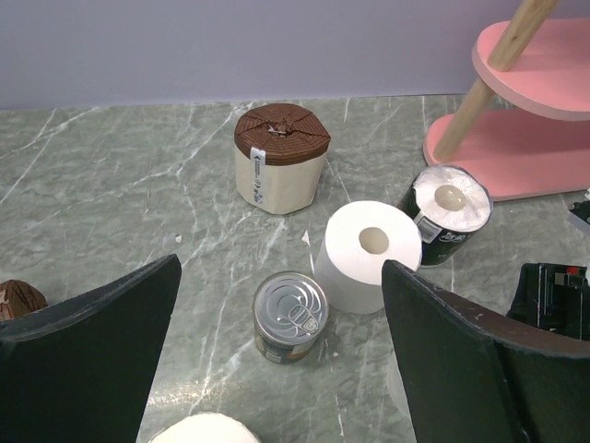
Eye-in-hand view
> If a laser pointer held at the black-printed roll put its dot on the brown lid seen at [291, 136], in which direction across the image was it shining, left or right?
left
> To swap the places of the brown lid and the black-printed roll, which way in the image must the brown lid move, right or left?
right
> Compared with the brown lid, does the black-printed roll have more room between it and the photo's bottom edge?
no
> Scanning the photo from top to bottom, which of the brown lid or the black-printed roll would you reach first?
the brown lid
